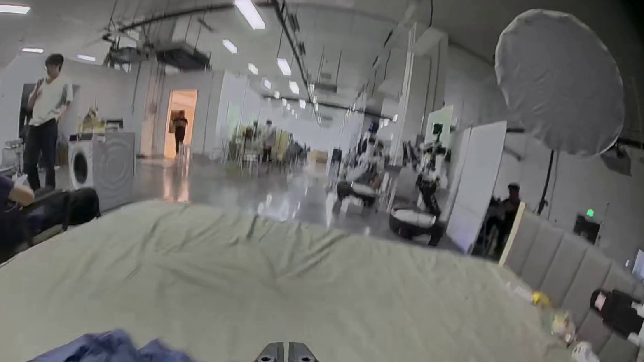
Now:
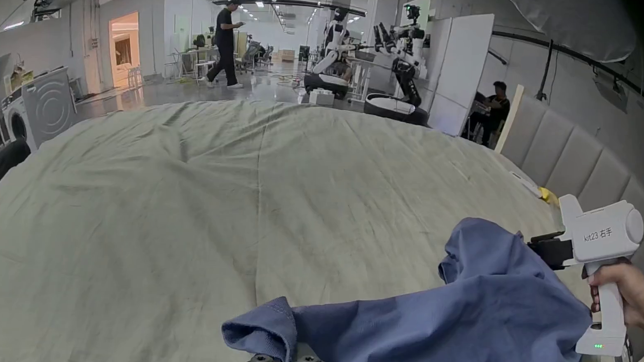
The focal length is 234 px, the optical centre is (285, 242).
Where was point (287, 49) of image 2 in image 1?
[322, 150]
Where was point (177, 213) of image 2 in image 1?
[283, 321]
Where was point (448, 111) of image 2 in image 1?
[464, 220]
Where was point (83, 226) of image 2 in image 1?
[212, 314]
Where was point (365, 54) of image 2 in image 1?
[393, 167]
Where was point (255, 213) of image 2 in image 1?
[329, 327]
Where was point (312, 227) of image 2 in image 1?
[361, 338]
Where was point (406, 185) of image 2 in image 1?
[417, 310]
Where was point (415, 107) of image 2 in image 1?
[436, 218]
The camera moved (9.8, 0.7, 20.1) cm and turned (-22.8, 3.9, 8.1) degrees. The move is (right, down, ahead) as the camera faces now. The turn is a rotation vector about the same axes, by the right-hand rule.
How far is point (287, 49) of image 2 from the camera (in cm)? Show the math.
Match in image 1: (322, 150)
Lens distortion: too large to triangulate
Estimated depth ≈ 475.4 cm
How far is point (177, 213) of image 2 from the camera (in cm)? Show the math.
Match in image 1: (283, 321)
Lens distortion: too large to triangulate
Estimated depth ≈ 25.3 cm
